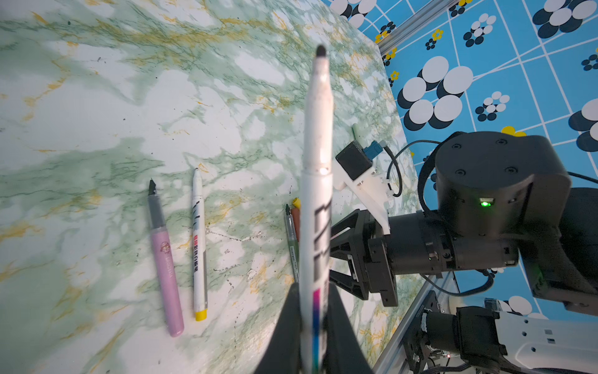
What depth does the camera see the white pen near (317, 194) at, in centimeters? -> 6.1 centimeters
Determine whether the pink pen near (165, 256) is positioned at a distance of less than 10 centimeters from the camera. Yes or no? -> no
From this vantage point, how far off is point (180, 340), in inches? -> 6.9 inches
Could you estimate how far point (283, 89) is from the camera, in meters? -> 0.341 meters
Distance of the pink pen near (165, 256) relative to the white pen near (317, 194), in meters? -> 0.177 meters
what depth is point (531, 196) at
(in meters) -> 0.137 meters
